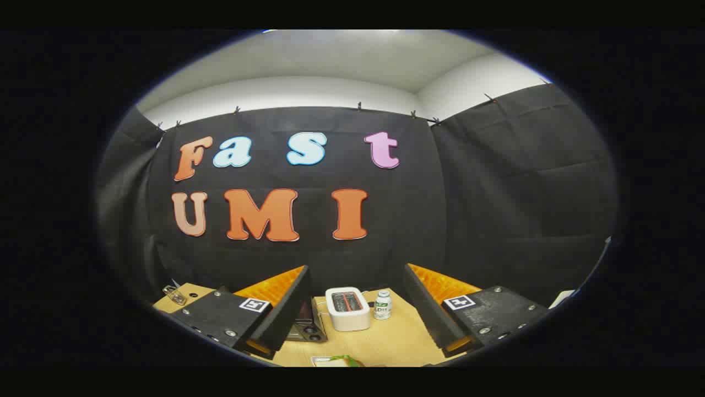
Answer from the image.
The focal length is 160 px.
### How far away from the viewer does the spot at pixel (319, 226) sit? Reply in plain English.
That's 71.6 centimeters.

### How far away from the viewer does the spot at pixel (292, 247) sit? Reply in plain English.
That's 70.5 centimeters.

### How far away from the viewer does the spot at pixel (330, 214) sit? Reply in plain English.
That's 71.9 centimeters.

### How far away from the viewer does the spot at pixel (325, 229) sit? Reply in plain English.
That's 71.8 centimeters.

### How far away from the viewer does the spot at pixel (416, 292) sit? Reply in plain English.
That's 8.8 centimeters.

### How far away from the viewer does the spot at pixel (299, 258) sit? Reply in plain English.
That's 70.5 centimeters.

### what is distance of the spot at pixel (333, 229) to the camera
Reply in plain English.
Roughly 71.9 centimeters from the viewpoint.

